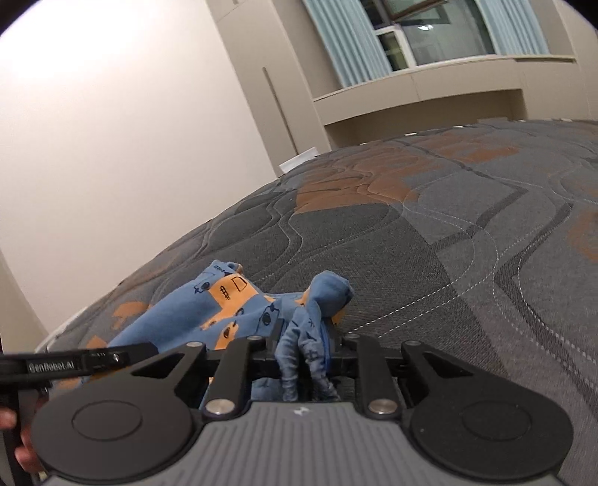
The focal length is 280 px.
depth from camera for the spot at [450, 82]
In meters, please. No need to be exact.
Depth: 1.2 metres.
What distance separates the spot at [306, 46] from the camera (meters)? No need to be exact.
The spot at [306, 46] sits about 1.7 metres away.
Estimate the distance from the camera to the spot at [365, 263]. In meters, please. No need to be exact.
Estimated at 0.3 metres.
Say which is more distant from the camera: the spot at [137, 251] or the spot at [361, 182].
I'd go with the spot at [137, 251].
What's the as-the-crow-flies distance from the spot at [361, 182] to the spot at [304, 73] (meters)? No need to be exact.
approx 1.5 metres
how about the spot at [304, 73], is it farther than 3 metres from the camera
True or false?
false
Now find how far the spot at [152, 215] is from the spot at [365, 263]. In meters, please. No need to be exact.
I get 1.5 metres.
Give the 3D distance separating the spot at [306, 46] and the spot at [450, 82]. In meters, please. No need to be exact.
I'd say 1.1 metres.
